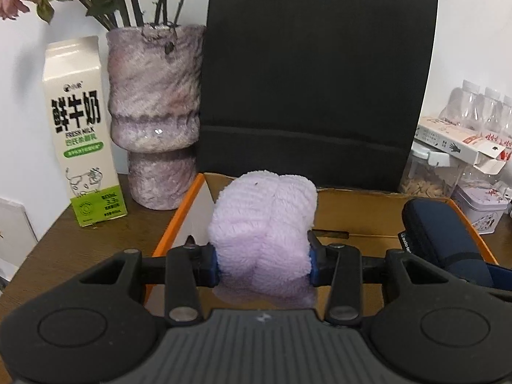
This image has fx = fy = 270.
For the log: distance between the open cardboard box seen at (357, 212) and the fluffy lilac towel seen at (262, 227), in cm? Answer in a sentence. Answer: The fluffy lilac towel seen at (262, 227) lies at a distance from the open cardboard box seen at (357, 212) of about 24.0 centimetres.
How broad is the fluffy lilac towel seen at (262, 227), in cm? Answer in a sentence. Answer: The width of the fluffy lilac towel seen at (262, 227) is 4.5 centimetres.
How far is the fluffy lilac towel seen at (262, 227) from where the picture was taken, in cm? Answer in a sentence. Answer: The fluffy lilac towel seen at (262, 227) appears at a camera distance of 11.5 centimetres.
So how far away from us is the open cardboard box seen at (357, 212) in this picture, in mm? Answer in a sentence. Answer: The distance from the camera to the open cardboard box seen at (357, 212) is 322 millimetres.
